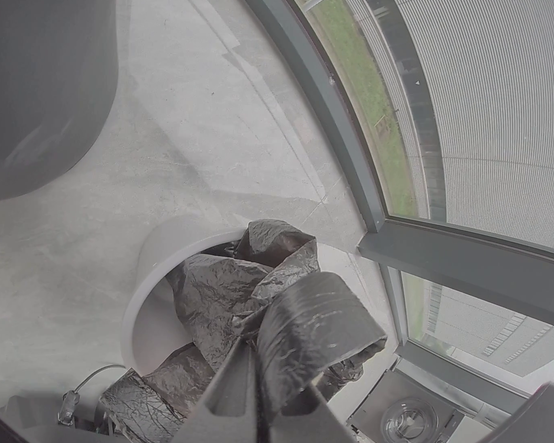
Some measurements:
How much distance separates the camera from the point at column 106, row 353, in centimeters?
about 30.9 centimeters
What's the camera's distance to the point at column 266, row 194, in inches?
about 18.6 inches
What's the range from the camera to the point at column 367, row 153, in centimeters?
about 59.6 centimeters
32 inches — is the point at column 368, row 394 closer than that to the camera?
no
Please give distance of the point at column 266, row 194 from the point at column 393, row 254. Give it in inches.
about 18.0 inches
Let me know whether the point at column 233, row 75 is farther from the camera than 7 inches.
yes
